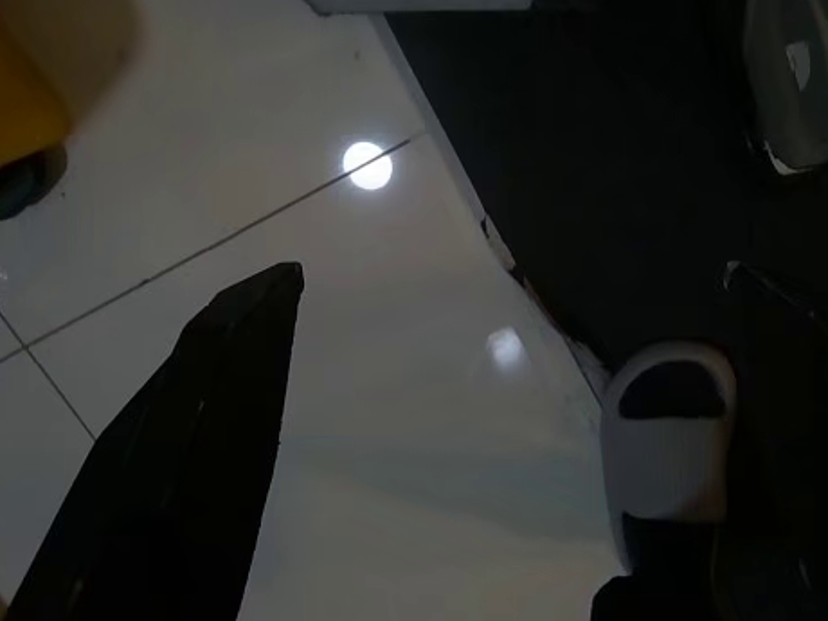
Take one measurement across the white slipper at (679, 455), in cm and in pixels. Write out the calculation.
Physical span ≈ 9.9 cm
Edges: (603, 455), (726, 455)
Span in pixels = 726 − 603 = 123 px
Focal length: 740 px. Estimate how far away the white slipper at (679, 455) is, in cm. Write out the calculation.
Depth = focal length × physical span / span in pixels = 740 × 9.9 / 123 = 59.6 cm
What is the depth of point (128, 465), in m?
0.071
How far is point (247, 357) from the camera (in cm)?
8.7
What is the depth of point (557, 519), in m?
0.684
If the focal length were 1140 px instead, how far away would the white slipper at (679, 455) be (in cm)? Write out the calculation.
Depth = focal length × physical span / span in pixels = 1140 × 9.9 / 123 = 91.8 cm
